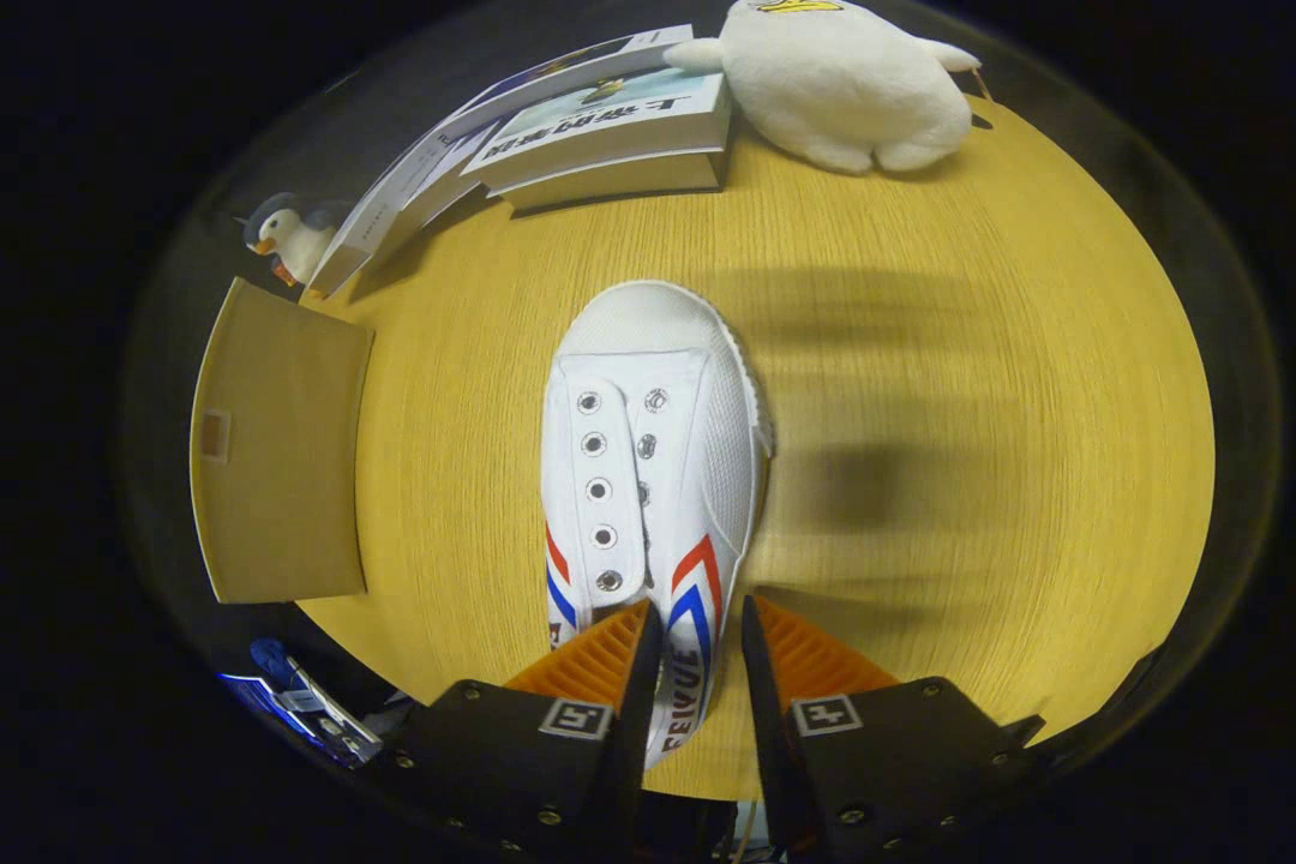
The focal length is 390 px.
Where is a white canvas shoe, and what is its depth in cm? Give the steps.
Pixel: (643, 480)
Opposite edges: (547, 525), (755, 525)
Size in pixels = 755 − 547 = 208 px
Actual size ≈ 7.7 cm
Distance from the camera = focal length × actual size ÷ size in pixels = 390 × 7.7 ÷ 208 = 14.4 cm
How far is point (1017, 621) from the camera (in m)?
0.128
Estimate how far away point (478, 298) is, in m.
0.218
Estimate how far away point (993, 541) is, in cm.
13.8
